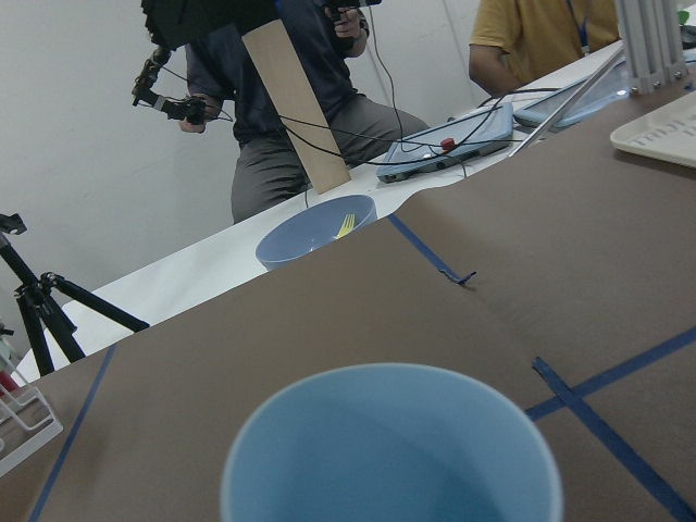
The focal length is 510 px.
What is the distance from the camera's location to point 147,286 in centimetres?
116.5

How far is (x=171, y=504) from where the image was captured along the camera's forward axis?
0.361 meters

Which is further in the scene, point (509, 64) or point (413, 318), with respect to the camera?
point (509, 64)

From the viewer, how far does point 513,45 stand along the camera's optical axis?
152.7 centimetres

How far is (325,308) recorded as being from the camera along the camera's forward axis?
1.705 ft

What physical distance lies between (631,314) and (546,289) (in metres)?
0.070

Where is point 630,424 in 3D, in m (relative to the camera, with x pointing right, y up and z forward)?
(0.152, -0.087, 0.272)

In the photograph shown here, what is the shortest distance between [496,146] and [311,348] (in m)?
0.697

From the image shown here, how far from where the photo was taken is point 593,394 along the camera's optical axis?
29.9 cm

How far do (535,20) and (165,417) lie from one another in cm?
149.9

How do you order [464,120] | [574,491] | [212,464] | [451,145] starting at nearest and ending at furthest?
[574,491]
[212,464]
[451,145]
[464,120]

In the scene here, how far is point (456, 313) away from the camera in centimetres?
42.2

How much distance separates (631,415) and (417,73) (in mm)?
2453

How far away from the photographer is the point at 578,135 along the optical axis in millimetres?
644

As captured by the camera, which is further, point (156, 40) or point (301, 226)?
point (156, 40)

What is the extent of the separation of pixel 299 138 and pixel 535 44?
2.722ft

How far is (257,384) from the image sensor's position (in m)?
0.450

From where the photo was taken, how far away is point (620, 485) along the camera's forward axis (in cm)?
24.6

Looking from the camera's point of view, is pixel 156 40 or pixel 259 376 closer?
pixel 259 376

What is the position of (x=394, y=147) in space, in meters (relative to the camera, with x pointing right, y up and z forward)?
(0.110, 0.283, 1.226)

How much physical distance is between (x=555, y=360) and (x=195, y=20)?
1035mm

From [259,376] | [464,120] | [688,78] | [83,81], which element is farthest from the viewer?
[83,81]

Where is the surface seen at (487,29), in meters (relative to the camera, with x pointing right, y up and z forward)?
(0.414, 0.698, 1.505)
